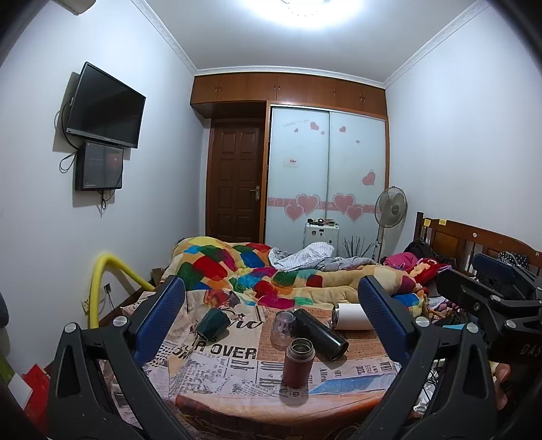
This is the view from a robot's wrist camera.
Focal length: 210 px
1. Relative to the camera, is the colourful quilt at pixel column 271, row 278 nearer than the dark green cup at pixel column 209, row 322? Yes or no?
No.
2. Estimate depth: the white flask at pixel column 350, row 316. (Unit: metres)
Somewhere near 0.516 metres.
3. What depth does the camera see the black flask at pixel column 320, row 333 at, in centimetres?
46.8 centimetres, roughly.
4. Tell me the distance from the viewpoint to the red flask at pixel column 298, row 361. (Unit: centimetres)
The depth is 32.7 centimetres.
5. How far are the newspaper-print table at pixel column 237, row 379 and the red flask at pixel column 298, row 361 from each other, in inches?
Just about 6.5 inches.
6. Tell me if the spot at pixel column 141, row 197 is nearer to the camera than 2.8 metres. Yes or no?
Yes.
